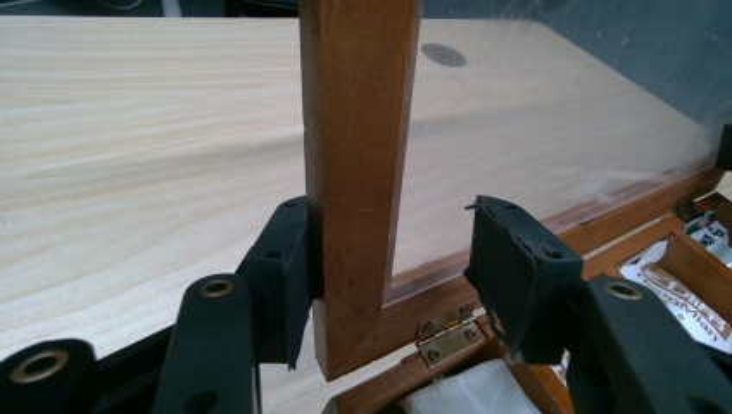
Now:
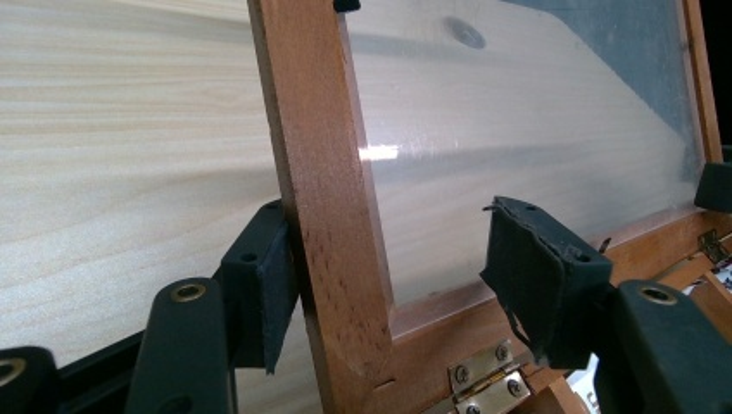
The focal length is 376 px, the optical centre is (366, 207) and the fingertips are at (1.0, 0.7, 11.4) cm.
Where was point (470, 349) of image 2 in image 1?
[441, 311]
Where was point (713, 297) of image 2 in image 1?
[685, 250]
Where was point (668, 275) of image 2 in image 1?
[636, 236]
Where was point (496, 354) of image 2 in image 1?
[460, 312]
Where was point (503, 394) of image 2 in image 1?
[460, 339]
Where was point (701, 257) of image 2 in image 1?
[672, 218]
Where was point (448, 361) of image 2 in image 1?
[420, 321]
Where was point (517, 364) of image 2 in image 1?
[474, 317]
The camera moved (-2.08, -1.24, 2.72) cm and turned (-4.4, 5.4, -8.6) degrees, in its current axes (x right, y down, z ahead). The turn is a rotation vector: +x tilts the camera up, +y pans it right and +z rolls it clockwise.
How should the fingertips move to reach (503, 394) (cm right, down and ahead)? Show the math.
In image 1: (460, 339)
Lens distortion: small
Without the rotation = (460, 339) rotated by (4.4, -5.4, 8.6) degrees = (404, 315)
Parallax in x = 404 - 503 = -99 px
Pixels from centre = 404 - 366 = 38 px
Depth = (focal length * move right - pixels from centre * move ahead) / parallax = (376 * (-2.08) - 38 * 2.72) / (-99) = (-782.08 - 103.36) / (-99) = -885.44 / (-99) = 8.9 cm
Right of the camera = (x - centre x) * depth / focal length = (503 - 366) * 8.9 / 376 = 3.2 cm
Down from the camera = (y - centre y) * depth / focal length = (394 - 207) * 8.9 / 376 = 4.4 cm
From the fingertips = (right, down, depth) - fingertips = (3.2, 4.4, 8.9) - (1.0, 0.7, 11.4) = (2.2, 3.7, -2.5) cm
Would the fingertips close on that exact spot? no
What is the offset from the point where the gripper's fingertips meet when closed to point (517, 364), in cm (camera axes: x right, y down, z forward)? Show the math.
In image 1: (474, 317)
Lens distortion: small
Without the rotation = (474, 317) rotated by (4.4, -5.4, 8.6) degrees = (420, 296)
Parallax in x = 420 - 517 = -97 px
Pixels from centre = 420 - 366 = 54 px
Depth = (focal length * move right - pixels from centre * move ahead) / parallax = (376 * (-2.08) - 54 * 2.72) / (-97) = (-782.08 - 146.88) / (-97) = -928.96 / (-97) = 9.6 cm
Right of the camera = (x - centre x) * depth / focal length = (517 - 366) * 9.6 / 376 = 3.9 cm
Down from the camera = (y - centre y) * depth / focal length = (364 - 207) * 9.6 / 376 = 4.0 cm
From the fingertips = (right, down, depth) - fingertips = (3.9, 4.0, 9.6) - (1.0, 0.7, 11.4) = (2.9, 3.3, -1.8) cm
Would the fingertips close on that exact spot? no
